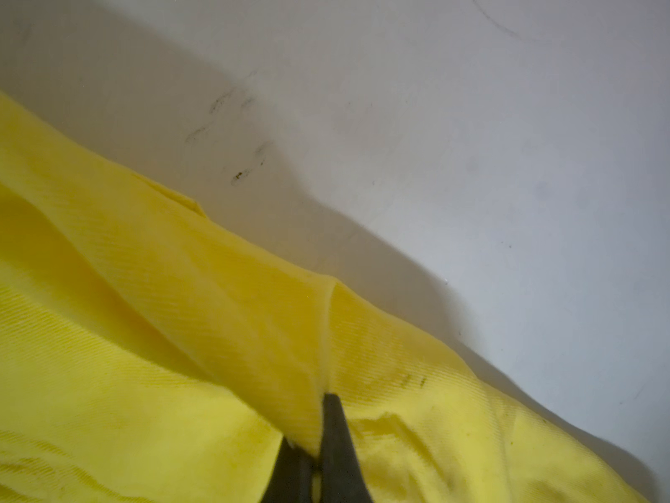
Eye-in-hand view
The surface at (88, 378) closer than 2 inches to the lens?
no
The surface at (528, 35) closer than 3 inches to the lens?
no
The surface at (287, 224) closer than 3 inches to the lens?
no
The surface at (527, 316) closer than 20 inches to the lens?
yes
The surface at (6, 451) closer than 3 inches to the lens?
no
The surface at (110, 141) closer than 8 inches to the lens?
yes
